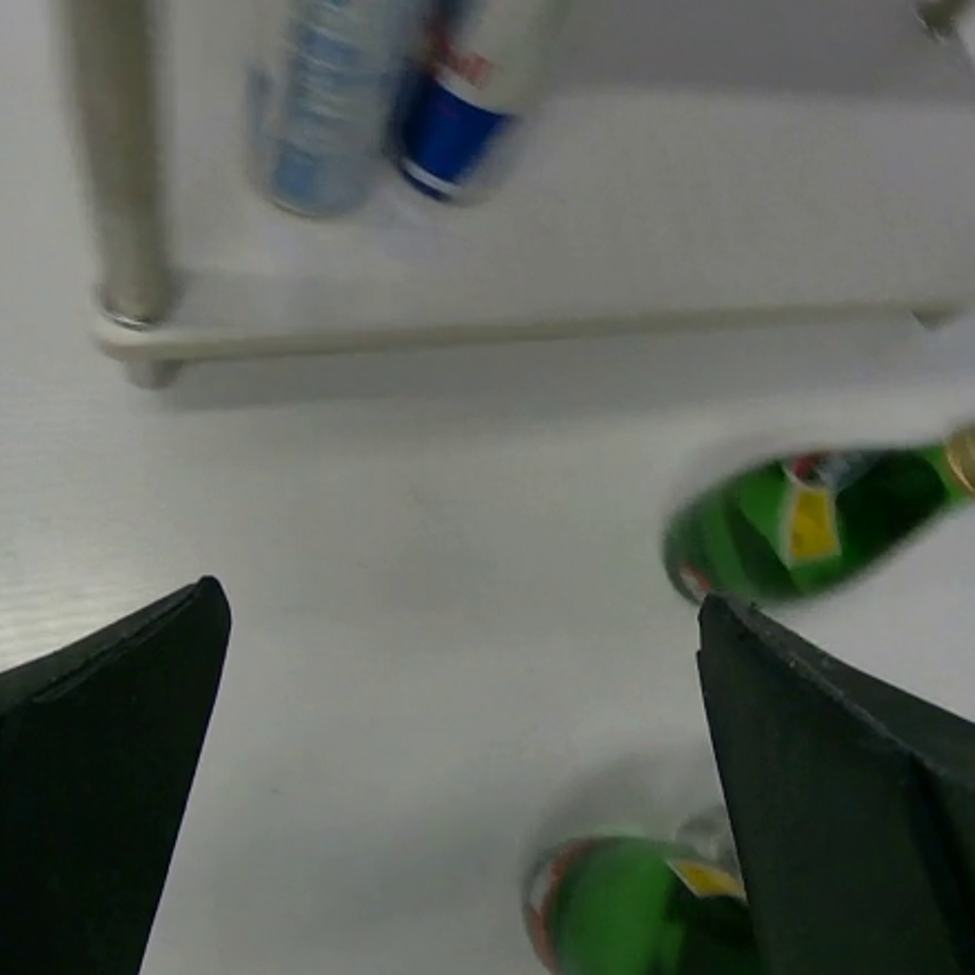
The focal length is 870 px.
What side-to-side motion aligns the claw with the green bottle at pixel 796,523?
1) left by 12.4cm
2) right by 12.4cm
2
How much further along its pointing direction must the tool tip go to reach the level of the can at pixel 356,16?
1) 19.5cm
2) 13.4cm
1
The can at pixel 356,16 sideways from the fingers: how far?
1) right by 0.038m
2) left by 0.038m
2
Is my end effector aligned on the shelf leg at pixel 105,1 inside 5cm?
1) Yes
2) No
2
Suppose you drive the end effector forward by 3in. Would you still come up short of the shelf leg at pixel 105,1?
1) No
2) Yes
2
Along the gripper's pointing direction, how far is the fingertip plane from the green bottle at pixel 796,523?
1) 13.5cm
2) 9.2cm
1
